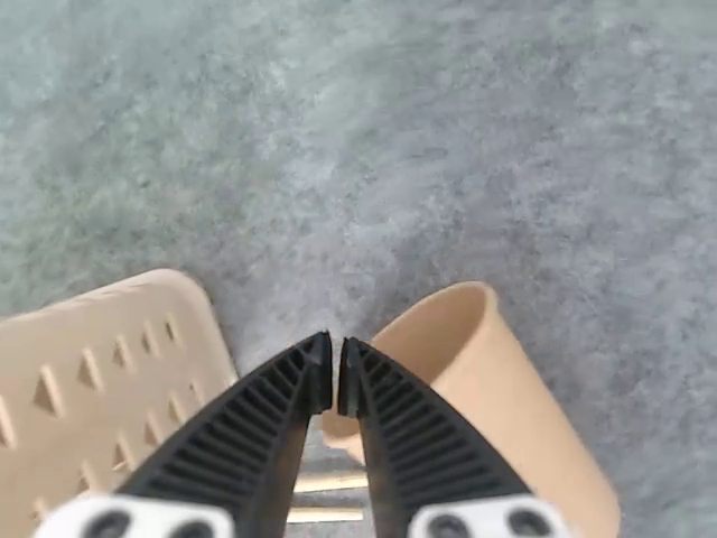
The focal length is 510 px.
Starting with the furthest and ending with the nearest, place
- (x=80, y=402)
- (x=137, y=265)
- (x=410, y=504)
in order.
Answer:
(x=137, y=265), (x=80, y=402), (x=410, y=504)

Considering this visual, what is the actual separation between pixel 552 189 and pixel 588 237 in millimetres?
22

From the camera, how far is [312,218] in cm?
20.2

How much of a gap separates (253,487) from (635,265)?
162 millimetres

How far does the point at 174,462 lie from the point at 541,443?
106 mm

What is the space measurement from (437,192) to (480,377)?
0.08 m

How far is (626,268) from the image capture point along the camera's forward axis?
188 millimetres

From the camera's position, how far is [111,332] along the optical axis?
0.16 metres

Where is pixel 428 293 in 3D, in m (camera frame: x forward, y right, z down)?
(0.199, 0.029, 0.012)

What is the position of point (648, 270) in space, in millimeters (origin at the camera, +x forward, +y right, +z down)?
(187, 107, 3)

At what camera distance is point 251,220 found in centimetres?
20.5

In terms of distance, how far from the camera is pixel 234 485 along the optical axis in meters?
0.08

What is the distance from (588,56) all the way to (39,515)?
21.1cm

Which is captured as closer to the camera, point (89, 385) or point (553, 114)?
point (89, 385)

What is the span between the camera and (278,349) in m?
0.21

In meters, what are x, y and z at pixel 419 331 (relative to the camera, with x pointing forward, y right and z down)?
(0.193, 0.025, 0.026)

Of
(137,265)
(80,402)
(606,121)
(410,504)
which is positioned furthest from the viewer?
(137,265)

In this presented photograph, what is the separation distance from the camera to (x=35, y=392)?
0.12 metres

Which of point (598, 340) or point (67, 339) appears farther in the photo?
point (598, 340)

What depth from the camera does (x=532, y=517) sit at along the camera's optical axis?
0.247 feet

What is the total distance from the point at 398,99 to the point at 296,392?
12.6cm

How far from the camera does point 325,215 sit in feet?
0.66

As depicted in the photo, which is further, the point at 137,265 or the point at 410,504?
the point at 137,265
